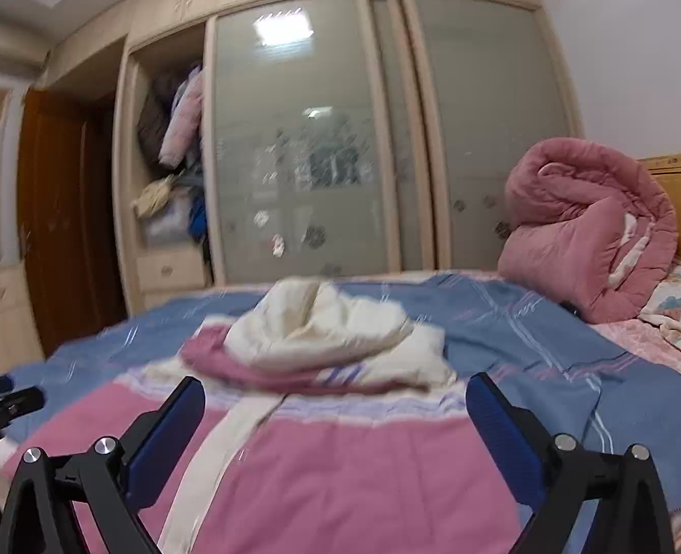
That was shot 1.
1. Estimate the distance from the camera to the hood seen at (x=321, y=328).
425mm
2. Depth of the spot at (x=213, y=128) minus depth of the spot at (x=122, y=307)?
-1000mm
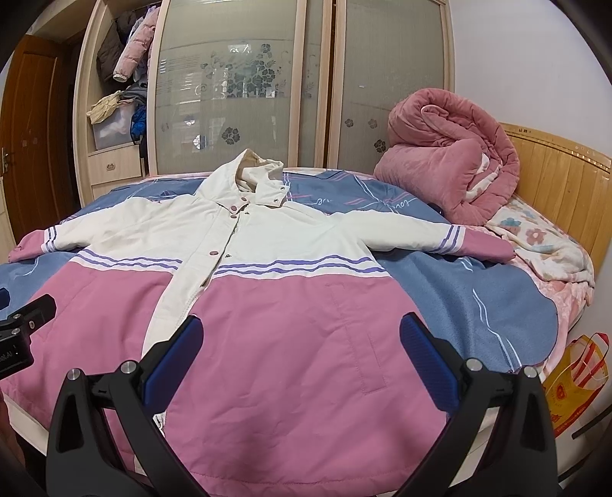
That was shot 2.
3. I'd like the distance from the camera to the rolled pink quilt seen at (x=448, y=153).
687mm
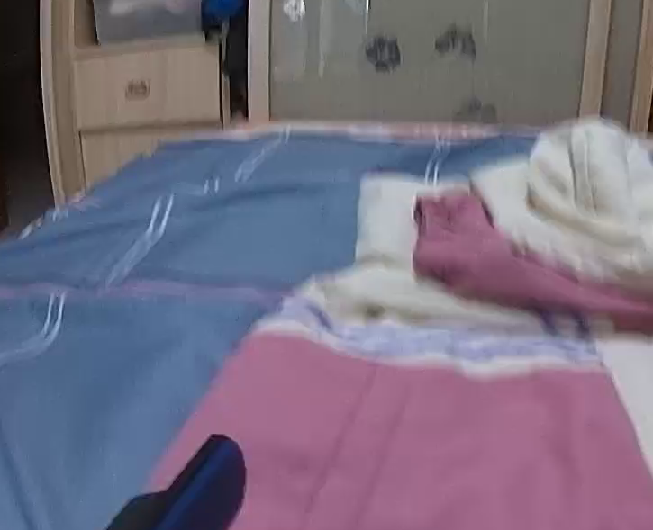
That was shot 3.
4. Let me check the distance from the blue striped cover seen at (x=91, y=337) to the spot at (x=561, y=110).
1169mm
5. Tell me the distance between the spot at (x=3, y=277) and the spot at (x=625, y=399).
571mm
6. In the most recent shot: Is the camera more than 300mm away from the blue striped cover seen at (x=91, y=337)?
Yes
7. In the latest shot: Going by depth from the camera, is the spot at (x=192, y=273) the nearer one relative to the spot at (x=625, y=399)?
No
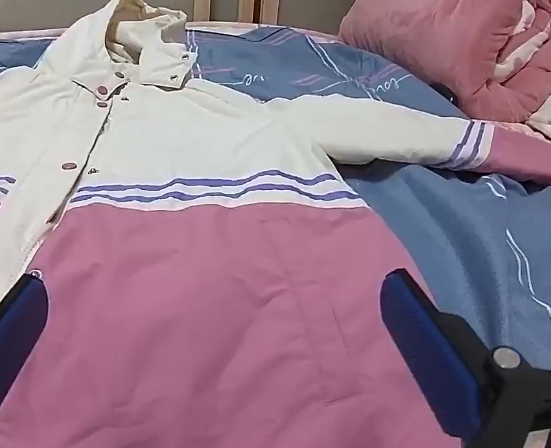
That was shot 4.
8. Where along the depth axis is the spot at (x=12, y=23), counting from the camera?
922mm
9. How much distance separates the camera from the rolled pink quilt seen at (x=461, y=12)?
687mm
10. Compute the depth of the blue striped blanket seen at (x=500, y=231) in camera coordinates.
327mm
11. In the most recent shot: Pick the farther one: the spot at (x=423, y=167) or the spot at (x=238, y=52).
The spot at (x=238, y=52)
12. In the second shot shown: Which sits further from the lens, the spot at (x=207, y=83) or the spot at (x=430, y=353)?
The spot at (x=207, y=83)
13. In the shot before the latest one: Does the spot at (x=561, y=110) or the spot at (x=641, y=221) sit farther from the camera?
The spot at (x=561, y=110)
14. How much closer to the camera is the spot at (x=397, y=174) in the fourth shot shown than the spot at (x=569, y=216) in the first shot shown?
338mm
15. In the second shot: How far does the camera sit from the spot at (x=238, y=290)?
275mm
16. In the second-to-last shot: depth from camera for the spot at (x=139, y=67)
1342mm
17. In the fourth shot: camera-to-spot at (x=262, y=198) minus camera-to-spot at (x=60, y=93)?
-147mm
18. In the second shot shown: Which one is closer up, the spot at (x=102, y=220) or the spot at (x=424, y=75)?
The spot at (x=102, y=220)
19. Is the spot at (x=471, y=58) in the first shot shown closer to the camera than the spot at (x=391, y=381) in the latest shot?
No
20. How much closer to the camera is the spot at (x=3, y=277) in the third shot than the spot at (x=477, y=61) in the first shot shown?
626mm
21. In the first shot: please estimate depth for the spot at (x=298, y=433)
307mm
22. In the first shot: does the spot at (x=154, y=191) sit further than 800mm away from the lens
Yes
